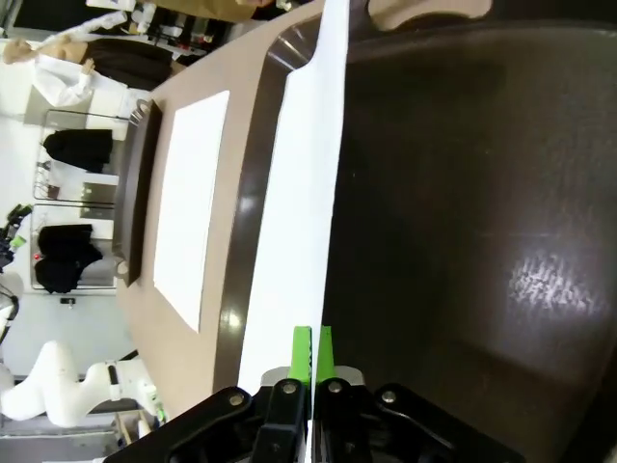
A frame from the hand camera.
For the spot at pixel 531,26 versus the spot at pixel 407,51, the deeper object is the spot at pixel 407,51.
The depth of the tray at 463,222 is 0.15 metres.
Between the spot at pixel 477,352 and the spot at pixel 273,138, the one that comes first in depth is the spot at pixel 477,352.
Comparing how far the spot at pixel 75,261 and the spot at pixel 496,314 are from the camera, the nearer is the spot at pixel 496,314.
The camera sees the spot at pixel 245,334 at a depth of 0.29 metres.
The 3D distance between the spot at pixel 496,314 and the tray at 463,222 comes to 0.05 metres.
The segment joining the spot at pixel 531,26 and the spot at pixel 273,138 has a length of 0.20 metres.
